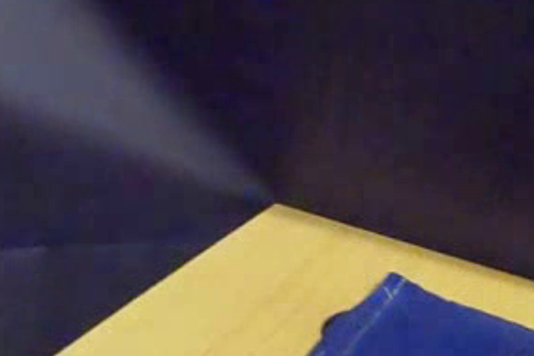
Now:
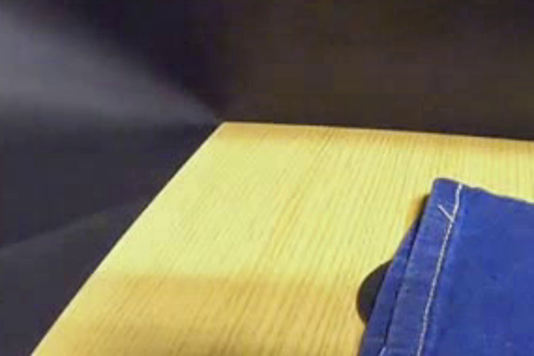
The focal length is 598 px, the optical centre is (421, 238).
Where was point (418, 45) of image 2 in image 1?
[405, 174]
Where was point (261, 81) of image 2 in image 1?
[305, 180]
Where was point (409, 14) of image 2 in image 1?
[402, 153]
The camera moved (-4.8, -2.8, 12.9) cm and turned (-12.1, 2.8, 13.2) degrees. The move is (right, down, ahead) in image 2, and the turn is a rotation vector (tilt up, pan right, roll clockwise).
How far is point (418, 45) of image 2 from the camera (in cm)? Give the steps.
In image 1: (405, 174)
Lens distortion: too large to triangulate
Estimated depth ≈ 24.5 cm
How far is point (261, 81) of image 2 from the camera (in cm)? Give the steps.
In image 1: (305, 180)
Lens distortion: too large to triangulate
Estimated depth ≈ 26.6 cm
